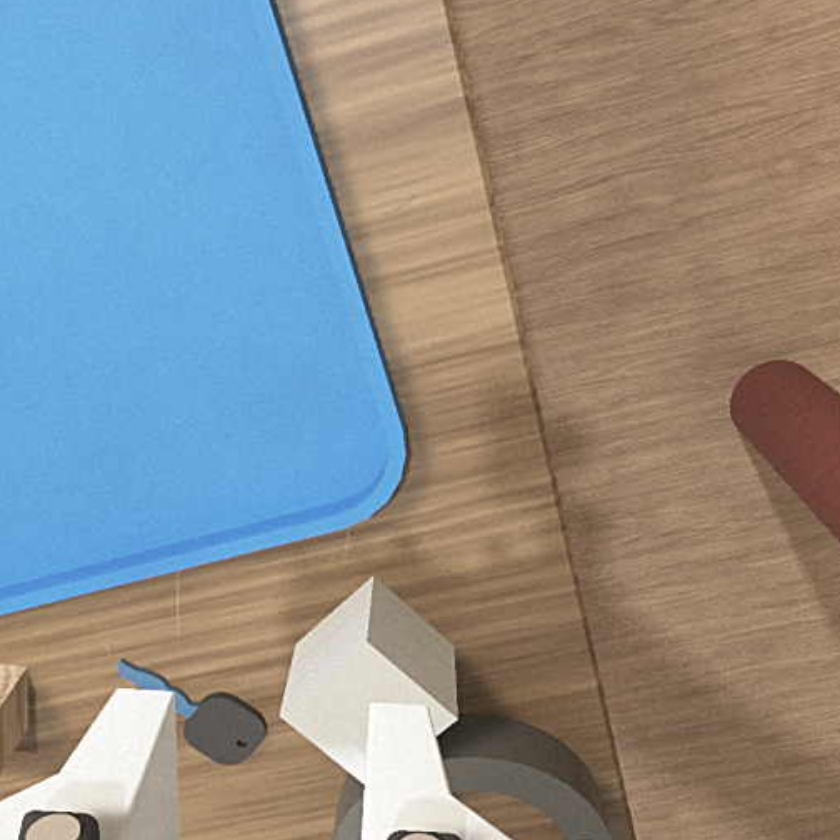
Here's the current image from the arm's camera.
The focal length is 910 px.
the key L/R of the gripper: left
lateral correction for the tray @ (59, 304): left
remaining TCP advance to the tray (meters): 0.20
